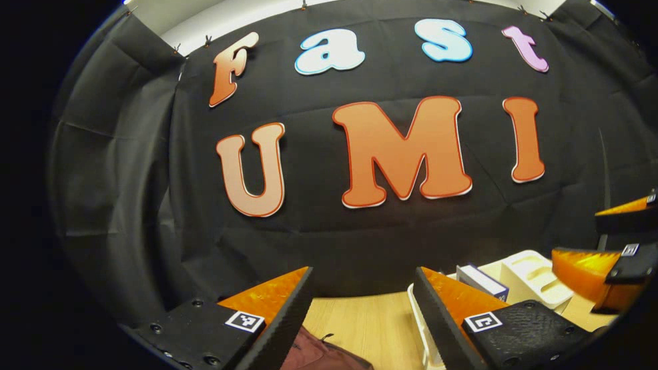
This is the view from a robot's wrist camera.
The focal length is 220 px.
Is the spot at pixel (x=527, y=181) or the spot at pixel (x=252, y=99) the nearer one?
The spot at pixel (x=527, y=181).
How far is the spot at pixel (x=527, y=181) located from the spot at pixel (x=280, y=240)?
33.3 in.
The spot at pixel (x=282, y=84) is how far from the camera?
24.4 in.
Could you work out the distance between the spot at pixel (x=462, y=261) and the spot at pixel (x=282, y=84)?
35.5 in.
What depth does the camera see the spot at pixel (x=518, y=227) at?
20.1 in.
